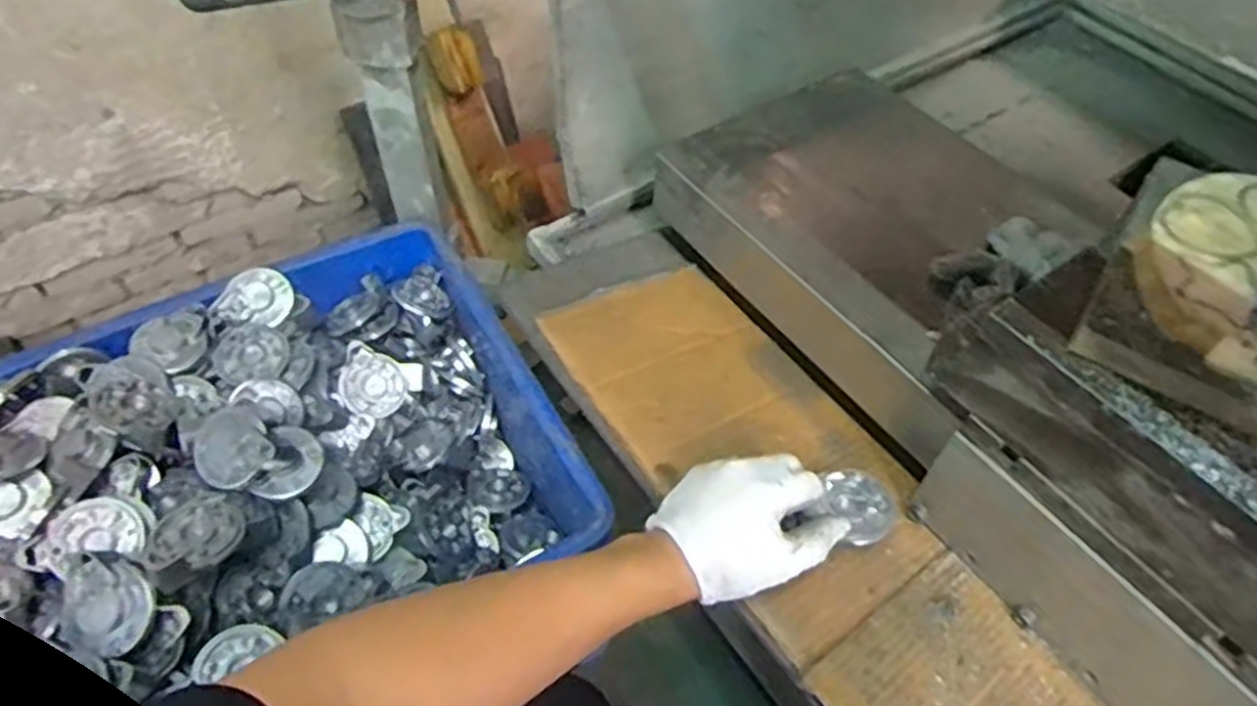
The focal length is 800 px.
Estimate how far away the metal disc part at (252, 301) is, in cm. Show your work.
Edge pixels: (209, 307), (294, 306)
Physical size ≈ 8.1 cm
Size in pixels = √((294 − 209)² + (307 − 306)²) = 85 px
Depth = focal length × physical size ÷ size in pixels = 800 × 8.1 ÷ 85 = 76.2 cm
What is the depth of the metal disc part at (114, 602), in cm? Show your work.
Edge pixels: (108, 562), (108, 658)
Physical size ≈ 6.7 cm
Size in pixels = 658 − 562 = 96 px
Depth = focal length × physical size ÷ size in pixels = 800 × 6.7 ÷ 96 = 55.8 cm
